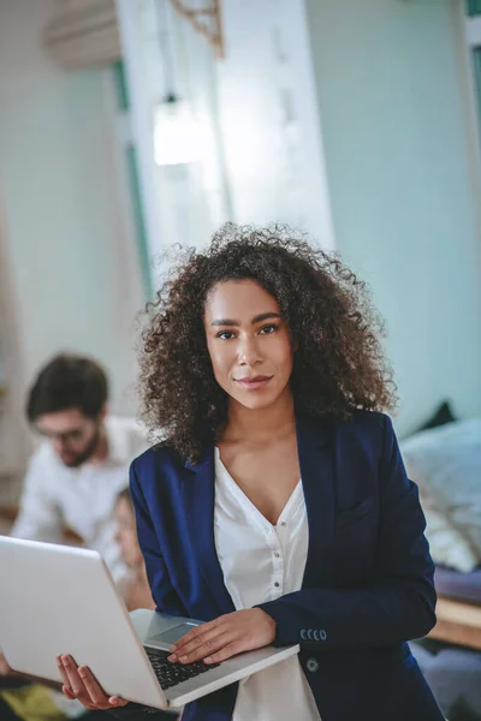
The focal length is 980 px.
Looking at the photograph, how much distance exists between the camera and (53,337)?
4699 mm

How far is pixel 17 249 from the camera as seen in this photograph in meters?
4.56

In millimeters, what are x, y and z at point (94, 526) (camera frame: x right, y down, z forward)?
(-480, 547, 3213)

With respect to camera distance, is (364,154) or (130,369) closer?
(364,154)

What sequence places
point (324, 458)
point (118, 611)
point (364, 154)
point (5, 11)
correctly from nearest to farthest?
point (118, 611)
point (324, 458)
point (364, 154)
point (5, 11)

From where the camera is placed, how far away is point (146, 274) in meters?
4.68

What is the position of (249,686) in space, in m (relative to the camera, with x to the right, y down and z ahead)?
(0.01, 0.48, 1.45)

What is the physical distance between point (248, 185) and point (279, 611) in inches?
81.6

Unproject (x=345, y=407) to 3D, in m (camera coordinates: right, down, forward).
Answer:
(0.16, 0.07, 1.53)

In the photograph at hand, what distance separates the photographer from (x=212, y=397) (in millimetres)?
1575

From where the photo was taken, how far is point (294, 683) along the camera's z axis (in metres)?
1.43

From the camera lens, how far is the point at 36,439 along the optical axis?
4.62 m

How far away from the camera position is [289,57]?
290cm

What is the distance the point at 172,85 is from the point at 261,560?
85.8 inches

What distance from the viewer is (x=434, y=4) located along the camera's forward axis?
335 centimetres

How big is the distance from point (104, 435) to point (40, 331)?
5.42ft

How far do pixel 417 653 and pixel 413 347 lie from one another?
102cm

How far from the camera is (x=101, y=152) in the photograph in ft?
15.5

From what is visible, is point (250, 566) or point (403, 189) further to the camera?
point (403, 189)

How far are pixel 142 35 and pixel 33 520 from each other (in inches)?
65.1

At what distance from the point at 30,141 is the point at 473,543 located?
2919 mm

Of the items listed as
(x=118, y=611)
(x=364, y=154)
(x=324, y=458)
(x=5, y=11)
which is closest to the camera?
(x=118, y=611)

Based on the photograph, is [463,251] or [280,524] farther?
[463,251]
